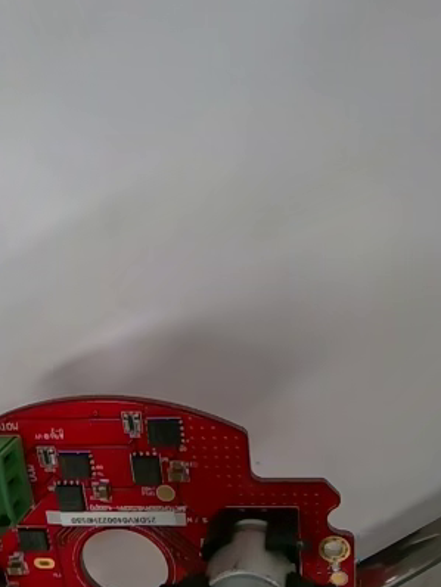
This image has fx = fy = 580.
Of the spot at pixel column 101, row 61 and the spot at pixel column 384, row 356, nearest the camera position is the spot at pixel column 101, row 61.
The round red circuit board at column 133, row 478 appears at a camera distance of 5 inches.
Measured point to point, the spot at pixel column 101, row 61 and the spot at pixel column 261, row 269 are 2 inches apart.
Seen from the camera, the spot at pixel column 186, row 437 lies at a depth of 4 inches.
